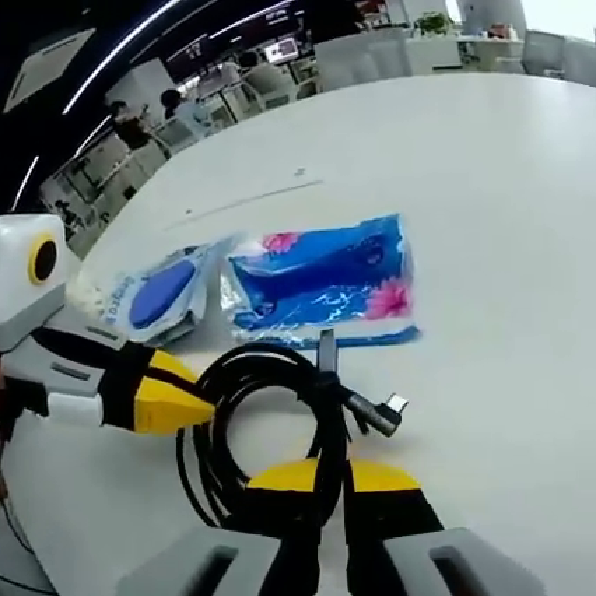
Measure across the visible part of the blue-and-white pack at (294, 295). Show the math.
Actual size: about 13.3 cm
Edge pixels: (222, 307), (412, 276)
Size in pixels = sqrt((412 - 222)^2 + (307 - 276)^2) = 193 px
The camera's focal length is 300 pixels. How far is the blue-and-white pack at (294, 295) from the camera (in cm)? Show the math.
Depth = focal length * actual size / size in pixels = 300 * 13.3 / 193 = 20.7 cm
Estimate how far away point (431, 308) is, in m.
0.175
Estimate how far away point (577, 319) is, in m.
0.133
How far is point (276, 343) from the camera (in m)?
0.196
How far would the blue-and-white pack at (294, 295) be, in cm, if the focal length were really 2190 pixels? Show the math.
Depth = focal length * actual size / size in pixels = 2190 * 13.3 / 193 = 150.9 cm
